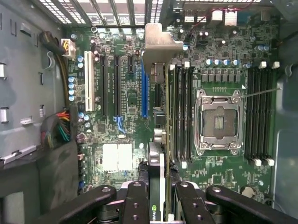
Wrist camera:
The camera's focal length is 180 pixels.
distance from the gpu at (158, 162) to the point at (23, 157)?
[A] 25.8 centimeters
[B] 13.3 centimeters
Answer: [B]
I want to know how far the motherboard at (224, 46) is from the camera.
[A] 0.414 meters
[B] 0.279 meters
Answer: [B]
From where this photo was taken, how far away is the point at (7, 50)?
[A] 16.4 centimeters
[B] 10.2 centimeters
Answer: [A]
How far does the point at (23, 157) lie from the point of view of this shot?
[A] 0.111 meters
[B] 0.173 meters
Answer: [B]
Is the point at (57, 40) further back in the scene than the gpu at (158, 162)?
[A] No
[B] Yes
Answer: [B]
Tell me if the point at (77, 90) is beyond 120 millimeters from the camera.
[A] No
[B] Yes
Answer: [B]
